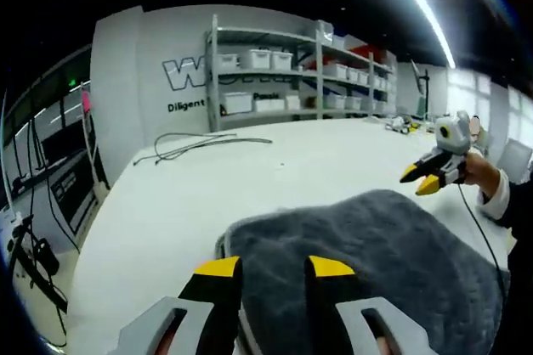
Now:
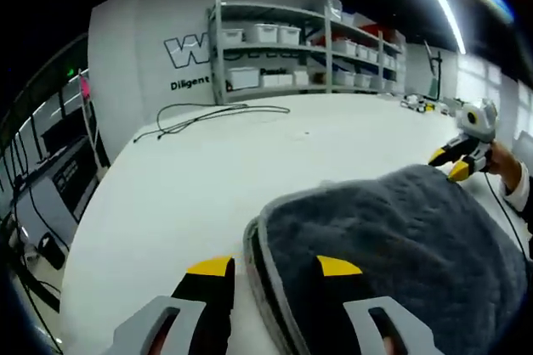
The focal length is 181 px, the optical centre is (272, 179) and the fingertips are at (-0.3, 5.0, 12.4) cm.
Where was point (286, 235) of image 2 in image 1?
[244, 247]
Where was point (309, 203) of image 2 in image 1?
[263, 224]
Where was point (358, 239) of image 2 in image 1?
[299, 254]
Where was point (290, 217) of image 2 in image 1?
[248, 235]
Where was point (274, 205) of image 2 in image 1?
[237, 225]
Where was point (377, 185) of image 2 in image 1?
[326, 210]
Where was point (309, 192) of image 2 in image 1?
[265, 216]
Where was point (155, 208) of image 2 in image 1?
[155, 224]
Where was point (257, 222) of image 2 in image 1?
[223, 237]
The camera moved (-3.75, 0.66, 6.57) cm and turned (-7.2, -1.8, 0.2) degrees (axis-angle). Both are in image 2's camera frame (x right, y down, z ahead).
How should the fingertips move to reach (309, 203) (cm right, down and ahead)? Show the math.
Match in image 1: (263, 224)
Lens distortion: small
With the camera's turn undone = (263, 224) rotated by (7.2, 1.8, -0.2) degrees = (269, 200)
Disparity in x = 269 - 309 = -40 px
Pixels from centre = 269 - 272 = -3 px
Depth = (focal length × move right - pixels from centre × move ahead) / disparity = (181 × (-3.75) - (-3) × 6.57) / (-40) = (-678.75 - (-19.71)) / (-40) = -659.04 / (-40) = 16.5 cm
Right of the camera = (x - centre x) × depth / focal length = (309 - 272) × 16.5 / 181 = 3.4 cm
Down from the camera = (y - centre y) × depth / focal length = (203 - 179) × 16.5 / 181 = 2.2 cm
From the fingertips = (right, down, depth) - fingertips = (3.4, 2.2, 16.5) - (-0.3, 5.0, 12.4) = (3.7, -2.8, 4.1) cm
Between the fingers? no
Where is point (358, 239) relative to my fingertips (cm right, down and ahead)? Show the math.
Match in image 1: (299, 254)
Lens distortion: too large to triangulate
Depth by eye ≈ 13.5 cm
Right of the camera ≈ 7.3 cm
Down from the camera ≈ 5.1 cm
From the fingertips = (right, down, depth) - fingertips = (7.3, 5.1, 13.5) - (-0.3, 5.0, 12.4) = (7.6, 0.1, 1.1) cm
Between the fingers? no
